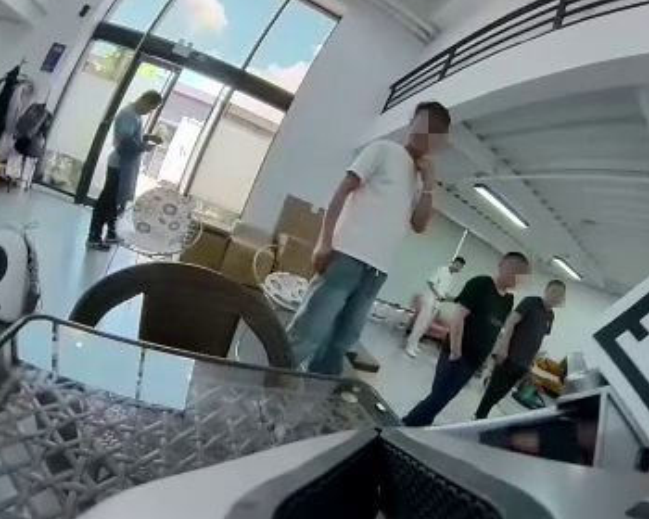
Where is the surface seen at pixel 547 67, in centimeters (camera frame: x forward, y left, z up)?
(118.3, -124.0, 119.9)

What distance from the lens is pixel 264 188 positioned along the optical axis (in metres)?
3.938

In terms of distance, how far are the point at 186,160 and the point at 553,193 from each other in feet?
15.916

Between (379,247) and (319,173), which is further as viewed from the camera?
(319,173)

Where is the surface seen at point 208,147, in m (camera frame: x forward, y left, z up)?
(3.881, 1.662, 1.597)

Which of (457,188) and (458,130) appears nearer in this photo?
(458,130)

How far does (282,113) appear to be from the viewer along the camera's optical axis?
4008 mm

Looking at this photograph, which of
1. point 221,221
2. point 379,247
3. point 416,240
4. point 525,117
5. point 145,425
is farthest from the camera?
point 416,240

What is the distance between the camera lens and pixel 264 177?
154.38 inches

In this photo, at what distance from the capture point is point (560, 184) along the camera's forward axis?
2.468 meters

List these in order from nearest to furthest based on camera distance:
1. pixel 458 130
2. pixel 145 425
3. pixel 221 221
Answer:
1. pixel 145 425
2. pixel 458 130
3. pixel 221 221

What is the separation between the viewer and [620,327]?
0.084 meters

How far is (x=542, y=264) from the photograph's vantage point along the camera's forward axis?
15.549 feet

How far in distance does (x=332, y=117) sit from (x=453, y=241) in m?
3.179

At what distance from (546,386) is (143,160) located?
7698 millimetres

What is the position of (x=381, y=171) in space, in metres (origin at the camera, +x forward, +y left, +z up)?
(1.244, -0.248, 0.406)

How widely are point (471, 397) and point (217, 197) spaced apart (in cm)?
439.0

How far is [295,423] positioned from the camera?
1.186 feet

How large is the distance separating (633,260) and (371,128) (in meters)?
4.434

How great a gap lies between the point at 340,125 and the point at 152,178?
9.001 feet

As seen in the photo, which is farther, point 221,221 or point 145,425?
point 221,221

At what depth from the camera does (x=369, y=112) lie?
403.2cm

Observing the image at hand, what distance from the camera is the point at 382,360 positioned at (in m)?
3.236
